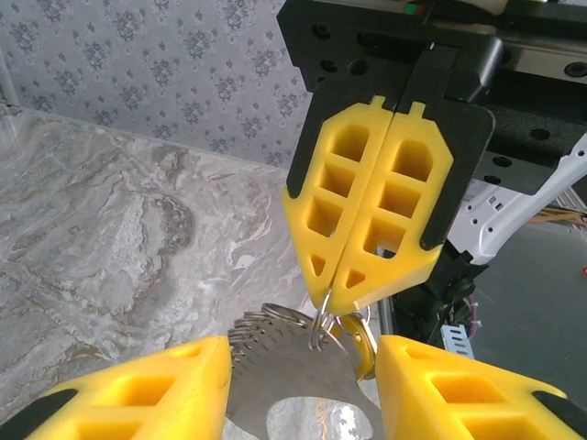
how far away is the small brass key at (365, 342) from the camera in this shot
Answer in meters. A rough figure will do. Approximately 0.12m
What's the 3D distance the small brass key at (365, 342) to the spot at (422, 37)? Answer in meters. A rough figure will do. Approximately 0.09m
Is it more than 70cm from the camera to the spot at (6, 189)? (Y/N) N
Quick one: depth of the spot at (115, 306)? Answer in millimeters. Approximately 427mm
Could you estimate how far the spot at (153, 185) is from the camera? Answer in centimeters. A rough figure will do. Approximately 58cm
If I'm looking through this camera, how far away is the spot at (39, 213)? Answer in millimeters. Approximately 490mm
